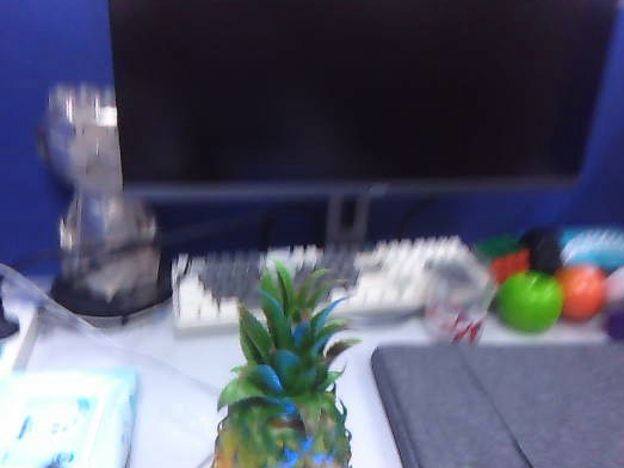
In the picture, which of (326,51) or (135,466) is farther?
(326,51)

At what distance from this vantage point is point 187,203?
779 millimetres

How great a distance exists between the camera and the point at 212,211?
79.7 cm

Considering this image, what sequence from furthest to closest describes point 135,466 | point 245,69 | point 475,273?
point 475,273
point 245,69
point 135,466

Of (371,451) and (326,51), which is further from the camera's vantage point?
(326,51)

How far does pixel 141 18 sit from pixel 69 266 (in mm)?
318

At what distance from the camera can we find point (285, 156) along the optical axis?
25.53 inches

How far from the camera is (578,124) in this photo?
2.465 feet

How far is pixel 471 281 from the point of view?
75.5cm

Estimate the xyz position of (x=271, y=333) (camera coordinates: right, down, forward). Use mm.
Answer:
(-25, 62, 336)

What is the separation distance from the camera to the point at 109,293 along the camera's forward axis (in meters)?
0.69

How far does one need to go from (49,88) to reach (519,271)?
26.61 inches

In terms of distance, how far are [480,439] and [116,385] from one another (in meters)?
0.34

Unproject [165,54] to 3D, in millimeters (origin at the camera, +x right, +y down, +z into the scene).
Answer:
(-152, -186, 571)

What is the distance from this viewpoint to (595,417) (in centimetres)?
52.3

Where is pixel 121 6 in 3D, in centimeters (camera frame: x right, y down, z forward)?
(-18.9, -22.4, 54.8)

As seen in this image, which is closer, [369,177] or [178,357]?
[178,357]

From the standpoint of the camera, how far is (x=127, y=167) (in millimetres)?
608

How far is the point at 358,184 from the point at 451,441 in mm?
330

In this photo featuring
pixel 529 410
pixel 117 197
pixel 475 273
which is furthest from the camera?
pixel 475 273

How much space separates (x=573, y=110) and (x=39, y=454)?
73.0 centimetres

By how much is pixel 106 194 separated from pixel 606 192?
0.82 m

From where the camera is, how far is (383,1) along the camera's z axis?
60.7cm
